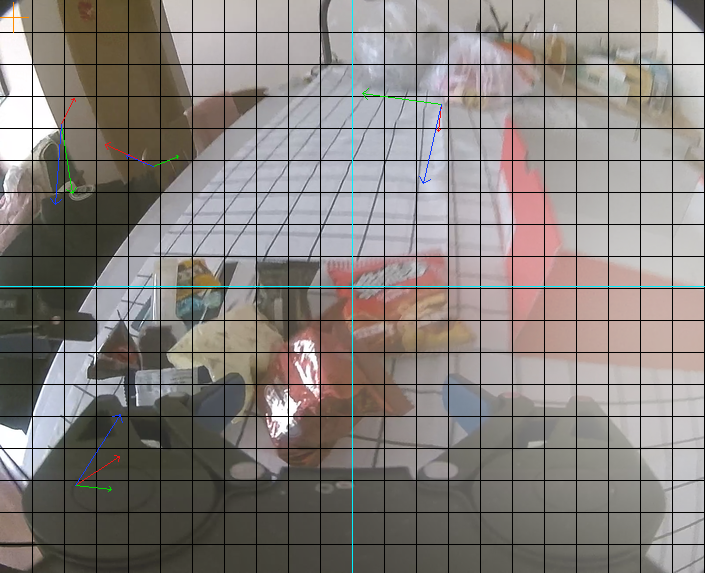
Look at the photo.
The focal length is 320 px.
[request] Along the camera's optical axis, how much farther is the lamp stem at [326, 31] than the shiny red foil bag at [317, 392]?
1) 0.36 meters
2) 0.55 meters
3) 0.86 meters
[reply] 2)
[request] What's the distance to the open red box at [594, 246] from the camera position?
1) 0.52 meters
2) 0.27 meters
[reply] 2)
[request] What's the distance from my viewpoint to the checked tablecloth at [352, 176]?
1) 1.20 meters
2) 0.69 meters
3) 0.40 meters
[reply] 3)
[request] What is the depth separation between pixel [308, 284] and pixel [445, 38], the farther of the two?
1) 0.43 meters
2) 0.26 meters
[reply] 2)
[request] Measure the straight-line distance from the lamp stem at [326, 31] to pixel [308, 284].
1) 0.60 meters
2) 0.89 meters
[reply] 2)
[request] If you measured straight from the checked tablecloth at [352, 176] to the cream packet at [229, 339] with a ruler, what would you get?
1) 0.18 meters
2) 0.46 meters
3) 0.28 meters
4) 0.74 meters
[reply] 3)
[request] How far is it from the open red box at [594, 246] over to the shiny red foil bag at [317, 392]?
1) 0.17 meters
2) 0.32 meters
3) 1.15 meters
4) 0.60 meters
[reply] 2)
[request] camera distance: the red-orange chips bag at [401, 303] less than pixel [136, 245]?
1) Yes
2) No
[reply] 1)
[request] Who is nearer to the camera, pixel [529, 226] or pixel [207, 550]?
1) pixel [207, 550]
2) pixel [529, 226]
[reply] 1)
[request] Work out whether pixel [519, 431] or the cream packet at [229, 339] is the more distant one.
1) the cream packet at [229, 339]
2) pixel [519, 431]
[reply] 1)
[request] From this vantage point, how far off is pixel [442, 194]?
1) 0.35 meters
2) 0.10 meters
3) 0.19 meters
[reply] 1)
